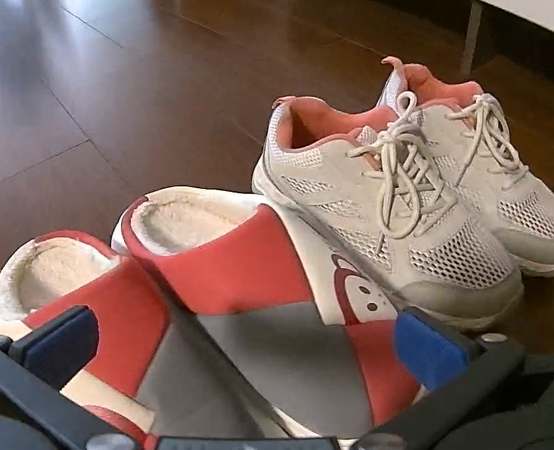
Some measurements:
The spot at (480, 241) has a depth from the camera of 31 centimetres.
Seen from the camera, the spot at (231, 271) lies at a depth of 24 centimetres.
The spot at (376, 203) appears at a camera distance of 31 centimetres.
Between the spot at (509, 205) and the spot at (267, 95), the object deeper in the scene is the spot at (267, 95).
